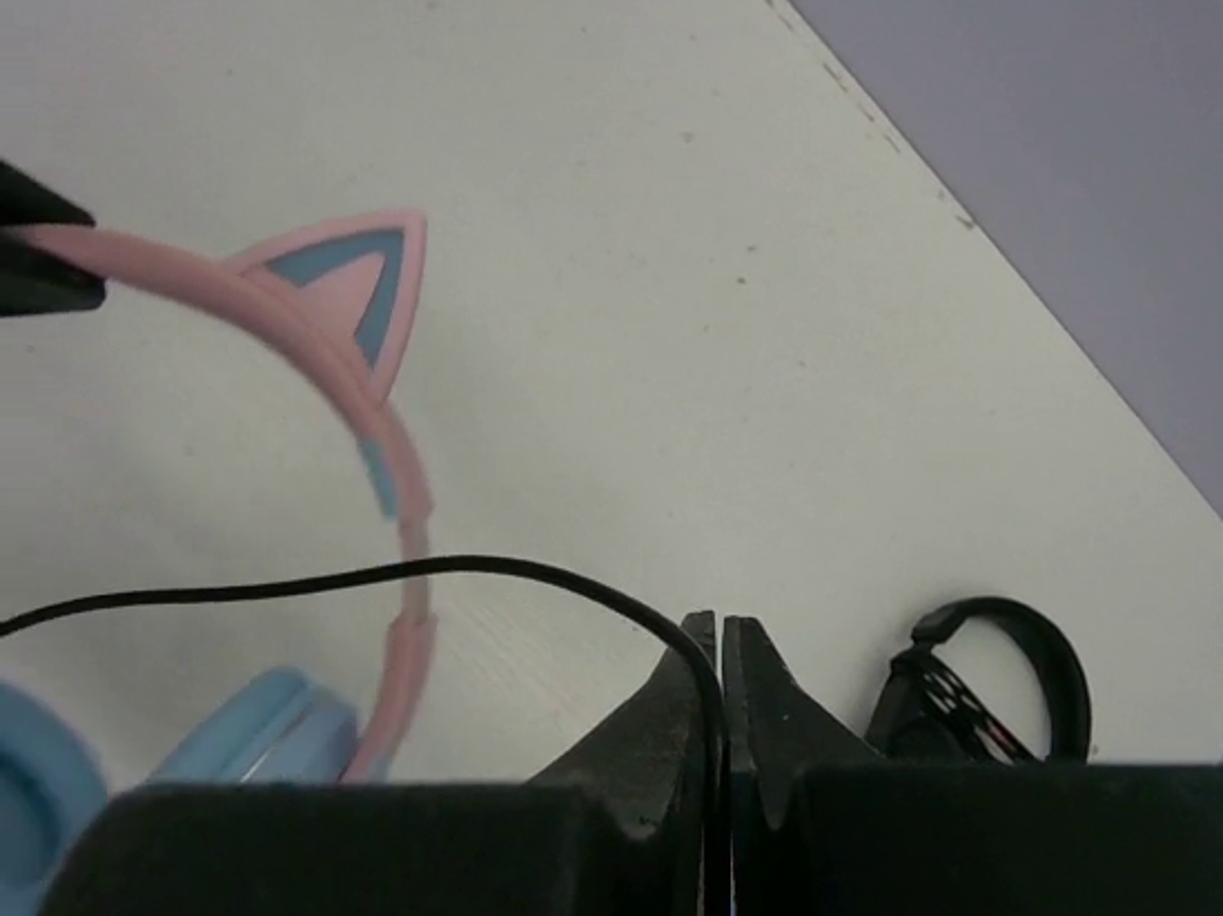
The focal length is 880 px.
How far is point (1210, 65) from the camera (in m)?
0.519
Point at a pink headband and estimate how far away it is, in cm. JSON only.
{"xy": [246, 293], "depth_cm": 22.0}
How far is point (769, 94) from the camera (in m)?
0.641
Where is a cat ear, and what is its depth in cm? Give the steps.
Pixel: (353, 266)
Opposite edges: (314, 320), (411, 212)
Size in the image = √((411 - 314)² + (320 - 212)²) = 145 px
Actual size ≈ 3.8 cm
Distance from the camera = focal length · actual size / size in the image = 880 · 3.8 / 145 = 23.1 cm
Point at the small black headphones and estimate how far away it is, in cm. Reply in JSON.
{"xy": [927, 716], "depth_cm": 53.7}
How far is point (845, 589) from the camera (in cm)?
58.3
